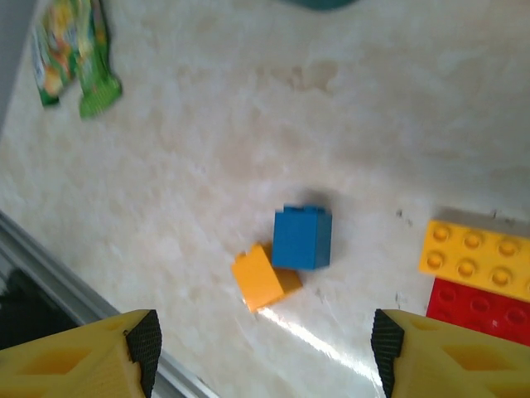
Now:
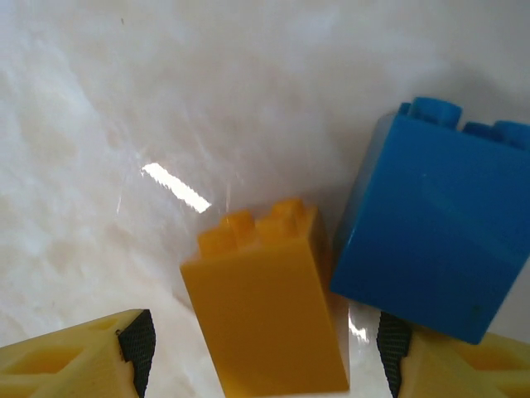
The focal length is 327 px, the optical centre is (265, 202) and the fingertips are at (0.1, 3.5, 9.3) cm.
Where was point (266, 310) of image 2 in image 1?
[255, 275]
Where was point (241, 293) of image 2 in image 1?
[247, 270]
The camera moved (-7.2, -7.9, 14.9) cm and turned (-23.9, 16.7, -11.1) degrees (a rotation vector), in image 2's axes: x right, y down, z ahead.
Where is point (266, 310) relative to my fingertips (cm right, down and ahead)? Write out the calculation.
Match in image 1: (255, 275)
Lens distortion: small
Without the rotation = (255, 275) rotated by (23.9, -16.7, 11.1) degrees = (154, 123)
Disparity in y = 123 - 310 = -187 px
Pixels from centre = 123 - 202 = -79 px
Depth = (focal length * move down - pixels from centre * move ahead) / disparity = (327 * (-7.9) - (-79) * 14.9) / (-187) = (-2583.3 - (-1177.1)) / (-187) = -1406.2 / (-187) = 7.5 cm
Right of the camera = (x - centre x) * depth / focal length = (266 - 265) * 7.5 / 327 = 0.0 cm
Down from the camera = (y - centre y) * depth / focal length = (310 - 202) * 7.5 / 327 = 2.5 cm
Offset = (right, down, depth) - fingertips = (0.0, 2.5, 7.5) - (0.1, 3.5, 9.3) = (-0.1, -1.0, -1.8) cm
Between the fingers? maybe
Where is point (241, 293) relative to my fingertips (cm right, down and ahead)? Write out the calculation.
Match in image 1: (247, 270)
Lens distortion: small
Without the rotation = (247, 270) rotated by (23.9, -16.7, 11.1) degrees = (146, 116)
Disparity in y = 116 - 293 = -177 px
Pixels from centre = 116 - 202 = -86 px
Depth = (focal length * move down - pixels from centre * move ahead) / disparity = (327 * (-7.9) - (-86) * 14.9) / (-177) = (-2583.3 - (-1281.4)) / (-177) = -1301.9 / (-177) = 7.4 cm
Right of the camera = (x - centre x) * depth / focal length = (241 - 265) * 7.4 / 327 = -0.5 cm
Down from the camera = (y - centre y) * depth / focal length = (293 - 202) * 7.4 / 327 = 2.1 cm
Offset = (right, down, depth) - fingertips = (-0.5, 2.1, 7.4) - (0.1, 3.5, 9.3) = (-0.6, -1.4, -1.9) cm
Between the fingers? no
